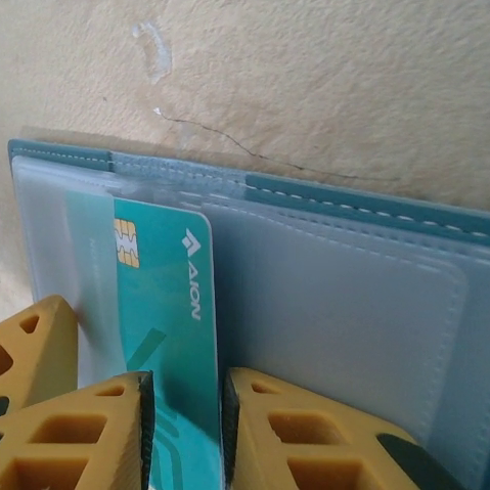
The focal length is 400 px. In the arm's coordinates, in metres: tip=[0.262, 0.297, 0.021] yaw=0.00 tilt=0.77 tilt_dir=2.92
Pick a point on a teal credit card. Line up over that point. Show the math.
Teal credit card: pixel (170, 296)
Going straight down, the gripper lands at: (189, 387)
Error right in the picture ≈ -0.005 m
Error up in the picture ≈ 0.022 m
Picture right, in the arm's axes = (cos(yaw), sin(yaw)) = (cos(0.00), sin(0.00)) = (1.000, 0.000)
Picture up, in the arm's axes = (-sin(yaw), cos(yaw)) = (0.000, 1.000)
Move = error right × picture right + error up × picture up = -0.005 × (1.000, 0.000) + 0.022 × (0.000, 1.000) = (-0.005, 0.022) m
New position = tip + move = (0.262, 0.297) + (-0.005, 0.022) = (0.257, 0.319) m
Distance to move = √((-0.005)² + 0.022²) = 0.023 m
Already lined up (within 0.02 m)? 0.023 ≥ 0.02, so no
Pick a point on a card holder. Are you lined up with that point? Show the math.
Card holder: pixel (353, 194)
Going straight down, the gripper lands at: (189, 387)
Error right in the picture ≈ 0.030 m
Error up in the picture ≈ 0.048 m
Picture right, in the arm's axes = (cos(yaw), sin(yaw)) = (cos(0.00), sin(0.00)) = (1.000, 0.000)
Picture up, in the arm's axes = (-sin(yaw), cos(yaw)) = (0.000, 1.000)
Move = error right × picture right + error up × picture up = 0.030 × (1.000, 0.000) + 0.048 × (0.000, 1.000) = (0.030, 0.048) m
New position = tip + move = (0.262, 0.297) + (0.030, 0.048) = (0.292, 0.345) m
Distance to move = √(0.030² + 0.048²) = 0.057 m
Lined up (within 0.02 m)? 0.057 ≥ 0.02, so no
